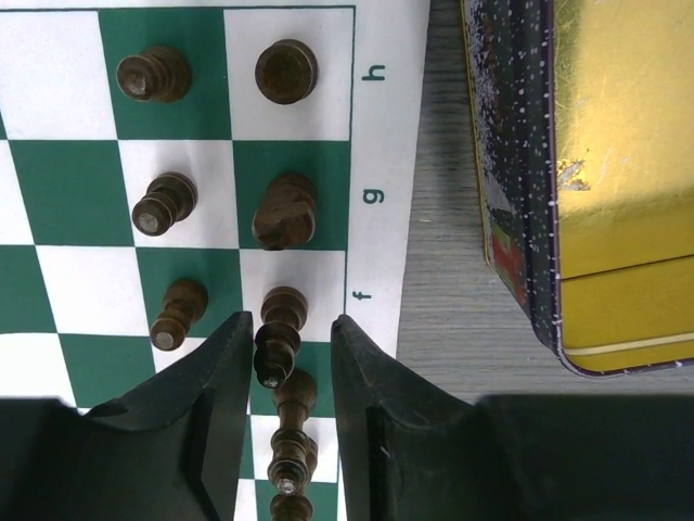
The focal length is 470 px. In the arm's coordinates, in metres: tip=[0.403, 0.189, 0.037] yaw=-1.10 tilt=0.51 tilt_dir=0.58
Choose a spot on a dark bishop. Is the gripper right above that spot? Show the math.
Dark bishop: pixel (279, 330)
Going straight down, the gripper lands at: (288, 323)
Error right in the picture ≈ -0.003 m
Error up in the picture ≈ 0.000 m
Picture right, in the arm's axes = (cos(yaw), sin(yaw)) = (cos(-1.10), sin(-1.10)) = (0.454, -0.891)
Picture up, in the arm's axes = (-sin(yaw), cos(yaw)) = (0.891, 0.454)
Move = error right × picture right + error up × picture up = -0.003 × (0.454, -0.891) + 0.000 × (0.891, 0.454) = (-0.001, 0.003) m
Target = tip + move = (0.403, 0.189) + (-0.001, 0.003) = (0.402, 0.192) m
Length of the move = √((-0.001)² + 0.003²) = 0.003 m
Lined up (within 0.02 m)? 0.003 < 0.02, so yes
